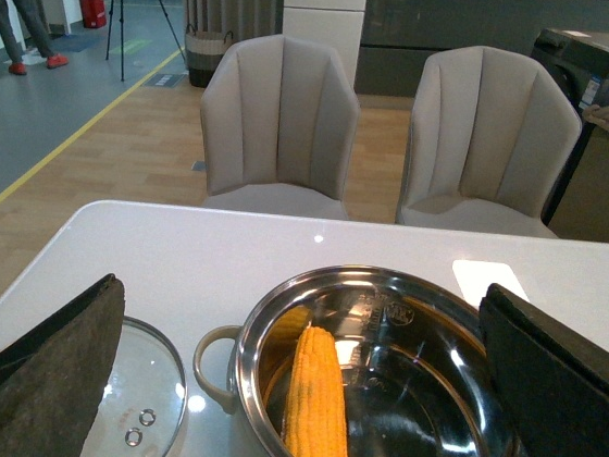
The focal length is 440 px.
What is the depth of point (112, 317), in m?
0.09
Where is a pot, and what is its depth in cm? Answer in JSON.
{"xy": [419, 394], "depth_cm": 43.2}
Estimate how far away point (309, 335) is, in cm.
41.6
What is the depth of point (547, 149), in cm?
123.7
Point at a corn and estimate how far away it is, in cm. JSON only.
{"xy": [315, 407], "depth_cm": 33.6}
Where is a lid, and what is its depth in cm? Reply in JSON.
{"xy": [138, 419], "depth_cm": 44.8}
